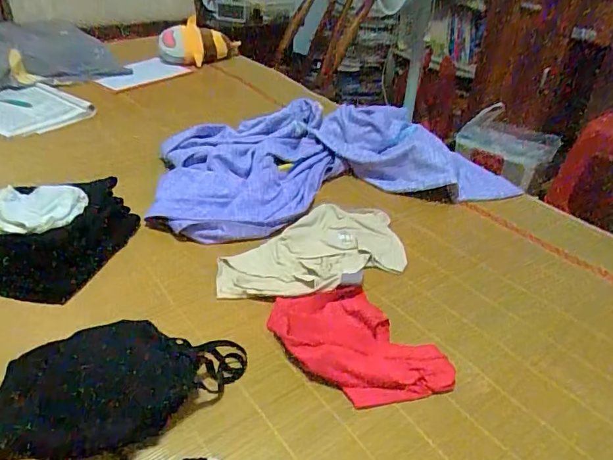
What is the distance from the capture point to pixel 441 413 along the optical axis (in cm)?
54.9

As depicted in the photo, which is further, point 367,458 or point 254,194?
point 254,194

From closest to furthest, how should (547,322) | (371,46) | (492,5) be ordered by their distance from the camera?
(547,322), (492,5), (371,46)

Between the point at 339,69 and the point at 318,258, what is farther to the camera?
the point at 339,69

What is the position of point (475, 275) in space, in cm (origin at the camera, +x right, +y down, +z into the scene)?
(26.8, 7.1, 77.1)

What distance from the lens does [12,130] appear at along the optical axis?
1204mm

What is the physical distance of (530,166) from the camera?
1.587 meters

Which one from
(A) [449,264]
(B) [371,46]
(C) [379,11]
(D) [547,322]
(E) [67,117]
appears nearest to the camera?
(D) [547,322]

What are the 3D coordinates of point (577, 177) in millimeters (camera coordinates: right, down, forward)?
(838, -164, 1506)

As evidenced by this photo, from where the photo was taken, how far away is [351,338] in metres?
0.602

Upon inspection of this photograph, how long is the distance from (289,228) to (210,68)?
896mm

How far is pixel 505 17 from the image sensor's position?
1.532 m

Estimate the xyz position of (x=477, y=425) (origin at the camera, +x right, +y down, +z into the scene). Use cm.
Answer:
(19.0, 21.7, 54.1)

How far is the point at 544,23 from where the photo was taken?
1448 mm

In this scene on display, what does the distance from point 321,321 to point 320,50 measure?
5.407ft

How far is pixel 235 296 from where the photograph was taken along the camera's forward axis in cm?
69.5

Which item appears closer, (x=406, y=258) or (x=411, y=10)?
(x=406, y=258)

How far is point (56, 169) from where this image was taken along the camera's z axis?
1.220m

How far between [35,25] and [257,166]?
0.957 meters

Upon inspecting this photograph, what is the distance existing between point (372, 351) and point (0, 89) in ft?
3.927

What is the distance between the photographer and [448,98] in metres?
1.937

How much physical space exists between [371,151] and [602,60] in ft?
2.707

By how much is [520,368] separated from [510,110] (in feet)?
3.958
